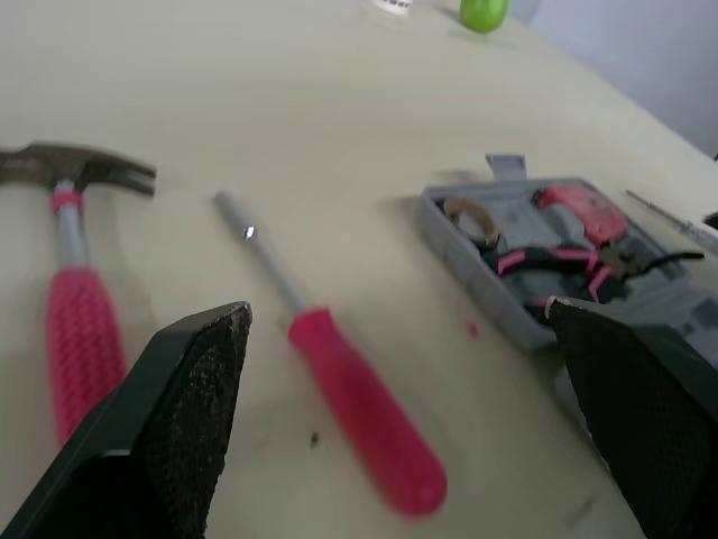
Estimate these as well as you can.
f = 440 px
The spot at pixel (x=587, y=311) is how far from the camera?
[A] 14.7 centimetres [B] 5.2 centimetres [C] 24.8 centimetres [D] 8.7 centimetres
[D]
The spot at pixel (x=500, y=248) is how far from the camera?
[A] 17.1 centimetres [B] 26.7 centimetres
[B]
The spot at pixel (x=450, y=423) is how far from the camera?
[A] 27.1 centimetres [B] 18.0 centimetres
[B]
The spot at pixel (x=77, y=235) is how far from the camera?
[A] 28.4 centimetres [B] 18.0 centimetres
[B]
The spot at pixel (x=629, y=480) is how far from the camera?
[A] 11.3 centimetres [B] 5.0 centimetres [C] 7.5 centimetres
[C]
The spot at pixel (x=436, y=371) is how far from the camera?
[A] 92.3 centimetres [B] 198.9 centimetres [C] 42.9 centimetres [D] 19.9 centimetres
[D]
